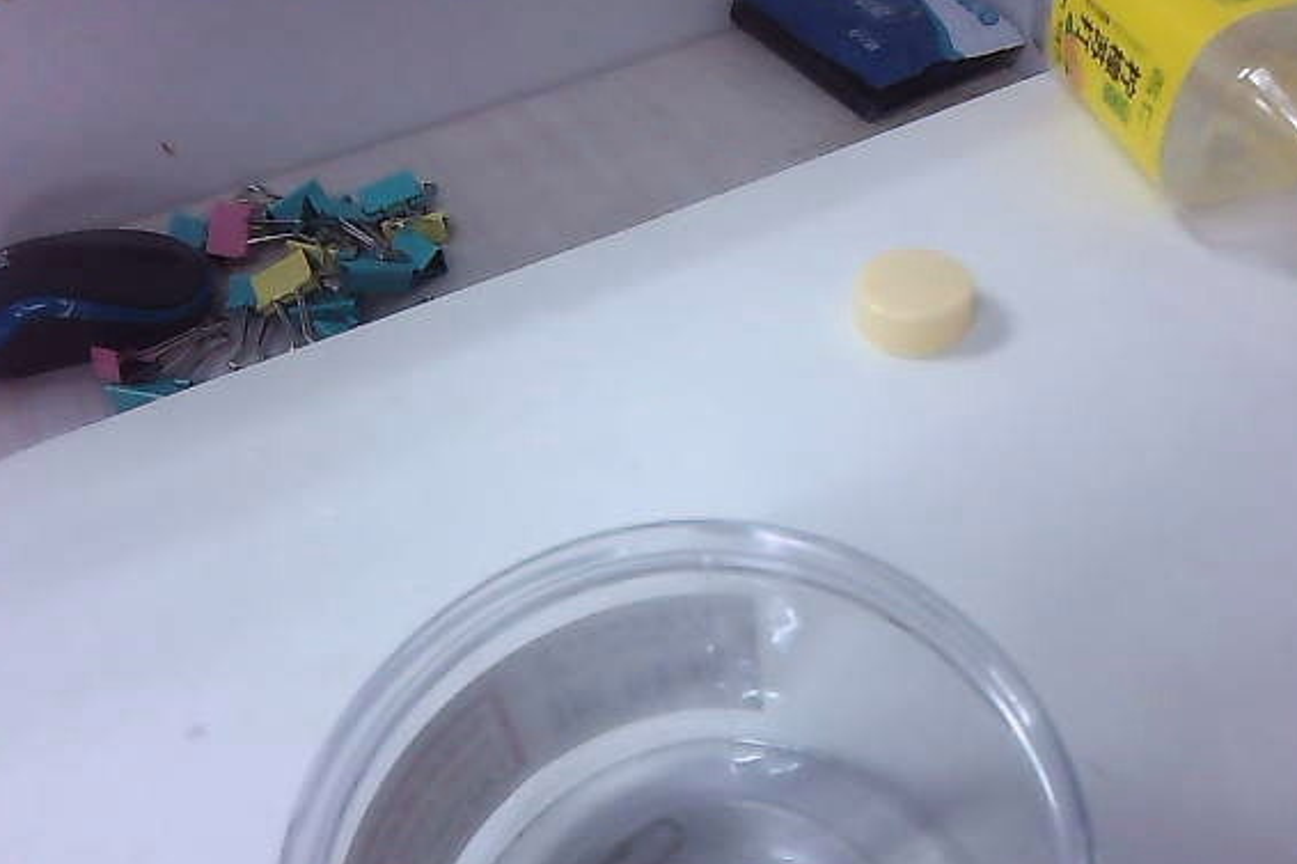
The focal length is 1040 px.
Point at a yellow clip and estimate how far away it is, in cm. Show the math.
Pixel: (289, 276)
Opposite edges: (255, 288), (308, 266)
Apparent size = √((308 - 255)² + (288 - 266)²) = 57 px
Actual size ≈ 2.4 cm
Distance = focal length · actual size / apparent size = 1040 · 2.4 / 57 = 43.8 cm
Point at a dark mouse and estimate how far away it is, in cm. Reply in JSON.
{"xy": [44, 299], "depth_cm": 39.5}
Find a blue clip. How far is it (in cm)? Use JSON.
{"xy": [189, 225], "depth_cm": 46.2}
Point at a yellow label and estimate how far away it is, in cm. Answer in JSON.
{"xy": [1140, 5], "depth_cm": 30.7}
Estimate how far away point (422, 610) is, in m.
0.240
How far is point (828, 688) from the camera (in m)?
0.189
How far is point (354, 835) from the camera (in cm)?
15.0
